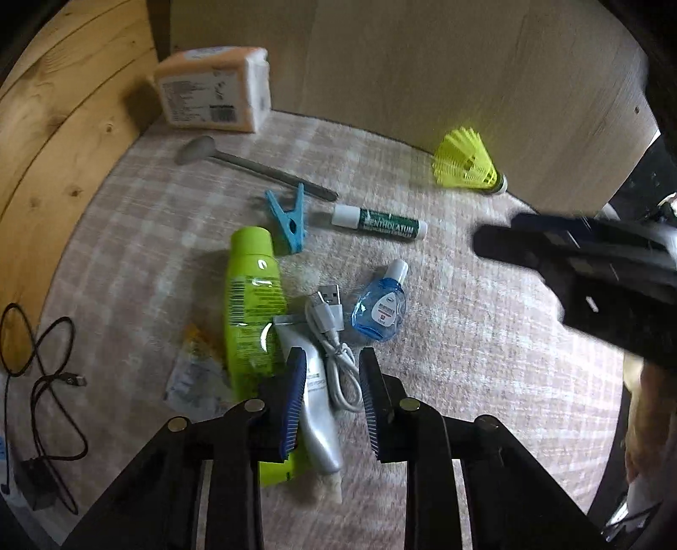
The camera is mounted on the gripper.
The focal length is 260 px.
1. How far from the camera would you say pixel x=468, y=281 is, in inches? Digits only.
8
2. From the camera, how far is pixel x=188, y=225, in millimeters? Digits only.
176
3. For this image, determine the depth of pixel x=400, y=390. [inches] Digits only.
4
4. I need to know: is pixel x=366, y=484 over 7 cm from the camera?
Yep.
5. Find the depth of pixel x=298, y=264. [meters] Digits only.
0.18
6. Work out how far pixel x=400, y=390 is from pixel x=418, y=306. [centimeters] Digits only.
10
